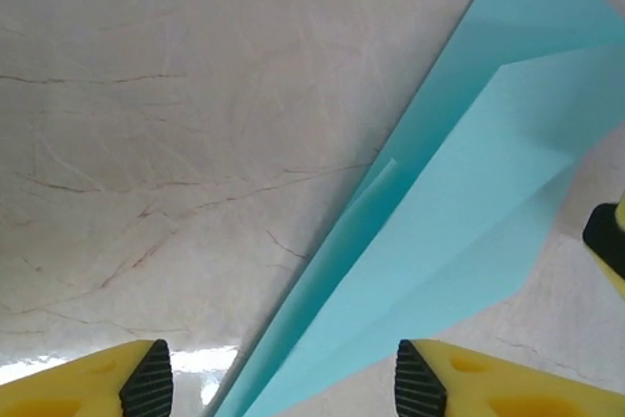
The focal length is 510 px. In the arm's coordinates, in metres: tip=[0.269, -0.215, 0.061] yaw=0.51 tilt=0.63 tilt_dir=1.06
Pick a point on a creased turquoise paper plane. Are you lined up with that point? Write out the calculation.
Creased turquoise paper plane: pixel (437, 237)
Where the gripper would land, going straight down: (188, 291)
Gap right in the picture ≈ 0.073 m
Gap up in the picture ≈ 0.007 m
Picture right, in the arm's axes = (cos(yaw), sin(yaw)) = (cos(0.51), sin(0.51)) = (0.873, 0.488)
Picture up, in the arm's axes = (-sin(yaw), cos(yaw)) = (-0.488, 0.873)
Move = gap right * picture right + gap up * picture up = 0.073 * (0.873, 0.488) + 0.007 * (-0.488, 0.873) = (0.060, 0.042) m
New position = tip + move = (0.269, -0.215) + (0.060, 0.042) = (0.329, -0.173) m
Distance to move = sqrt(0.060^2 + 0.042^2) = 0.073 m
Lined up (within 0.02 m)? 0.073 >= 0.02, so no
